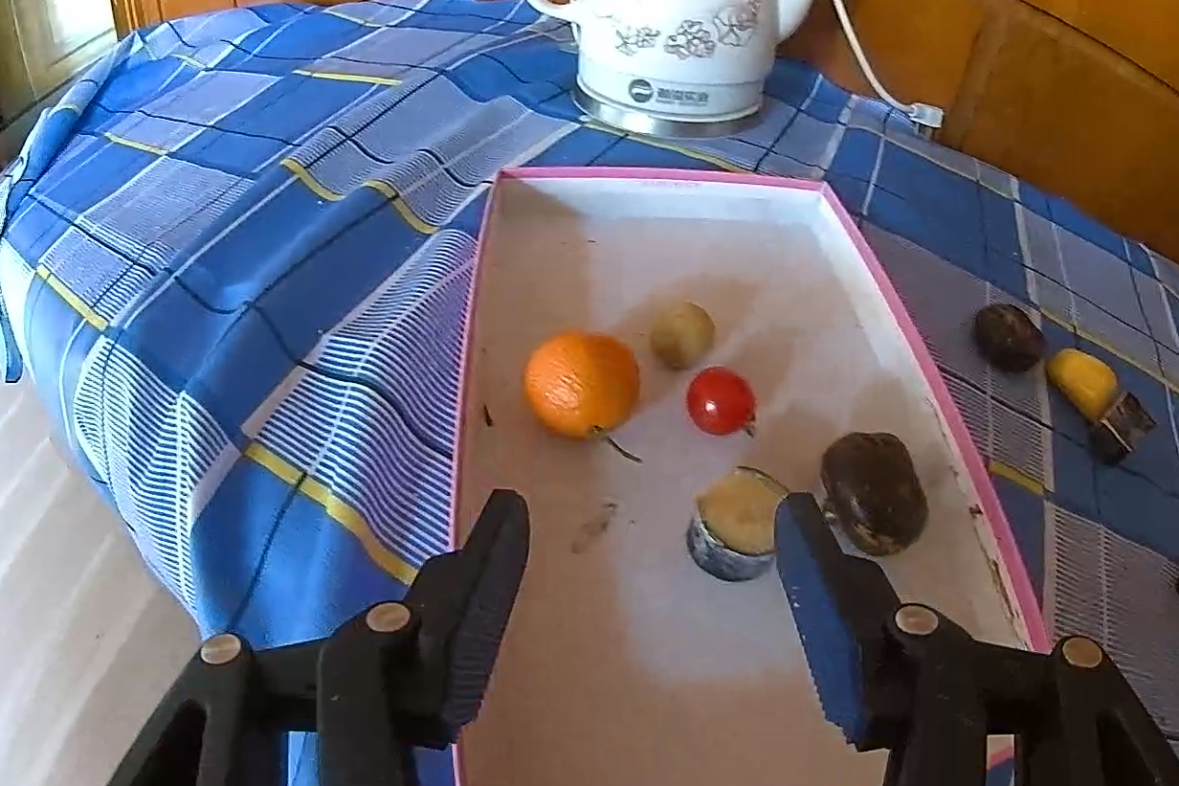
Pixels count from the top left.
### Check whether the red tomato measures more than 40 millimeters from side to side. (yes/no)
no

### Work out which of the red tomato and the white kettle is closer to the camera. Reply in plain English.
The red tomato is closer.

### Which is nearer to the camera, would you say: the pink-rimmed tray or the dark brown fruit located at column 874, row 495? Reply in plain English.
The pink-rimmed tray, I think.

